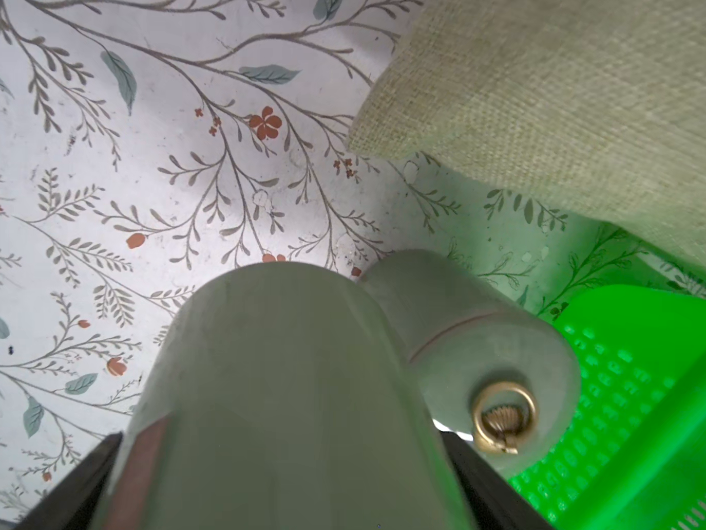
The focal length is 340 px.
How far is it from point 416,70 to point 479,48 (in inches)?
0.72

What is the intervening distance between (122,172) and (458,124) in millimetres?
160

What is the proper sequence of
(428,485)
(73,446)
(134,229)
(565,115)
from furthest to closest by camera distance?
(73,446) > (134,229) > (565,115) > (428,485)

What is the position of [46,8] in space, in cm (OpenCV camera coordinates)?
(-14.0, -11.1, 13.2)

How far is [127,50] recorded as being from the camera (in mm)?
146

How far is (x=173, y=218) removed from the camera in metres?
0.17

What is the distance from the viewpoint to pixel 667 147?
11.2cm

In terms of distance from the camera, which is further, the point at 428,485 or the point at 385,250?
the point at 385,250

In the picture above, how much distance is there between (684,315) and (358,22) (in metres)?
0.20

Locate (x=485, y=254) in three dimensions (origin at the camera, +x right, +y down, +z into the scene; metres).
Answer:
(0.077, -0.006, 0.228)

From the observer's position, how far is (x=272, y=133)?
17.5 cm

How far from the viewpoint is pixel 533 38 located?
102 millimetres

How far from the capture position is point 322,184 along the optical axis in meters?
0.19

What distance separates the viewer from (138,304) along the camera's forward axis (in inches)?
7.30

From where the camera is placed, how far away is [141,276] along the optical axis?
0.18 meters

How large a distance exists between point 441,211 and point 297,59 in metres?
0.11

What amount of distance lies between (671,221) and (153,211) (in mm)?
216

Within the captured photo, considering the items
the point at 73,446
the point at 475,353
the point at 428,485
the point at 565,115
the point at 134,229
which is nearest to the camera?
the point at 428,485

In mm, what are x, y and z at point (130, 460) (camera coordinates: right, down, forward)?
(-42, 35, 60)

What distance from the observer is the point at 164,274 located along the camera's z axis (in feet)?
0.60

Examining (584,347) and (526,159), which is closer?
(526,159)

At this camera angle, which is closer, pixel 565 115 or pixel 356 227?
pixel 565 115

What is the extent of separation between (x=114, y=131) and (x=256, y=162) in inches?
2.88
